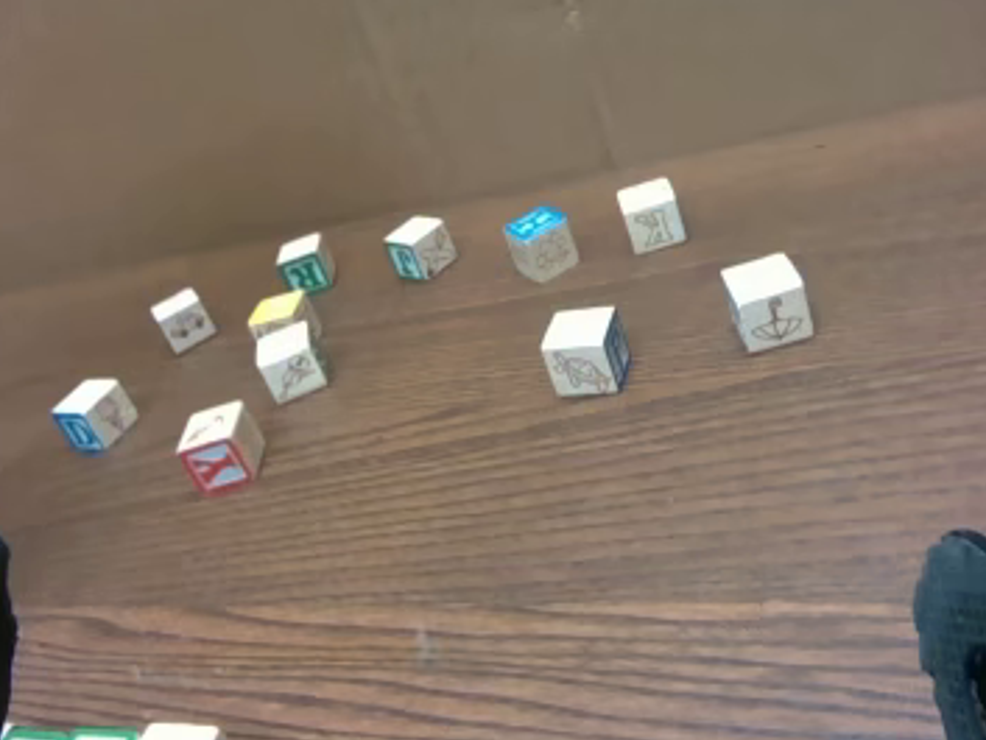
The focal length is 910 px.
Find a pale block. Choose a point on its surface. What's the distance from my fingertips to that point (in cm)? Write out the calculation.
Where the fingertips would meet: at (484, 575), depth ≈ 9.5 cm
Pale block: at (763, 286), depth ≈ 39.5 cm
Forward = object depth − fingertip depth = 39.5 − 9.5 = 30.0 cm
Right of the fingertips ≈ 12.1 cm
Down from the fingertips ≈ -1.6 cm
Total distance = √(forward² + right² + down²) = √(30.0² + 12.1² + (-1.6)²) = 32.4 cm
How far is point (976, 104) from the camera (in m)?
0.538
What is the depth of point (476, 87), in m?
0.644
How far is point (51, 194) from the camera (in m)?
0.823
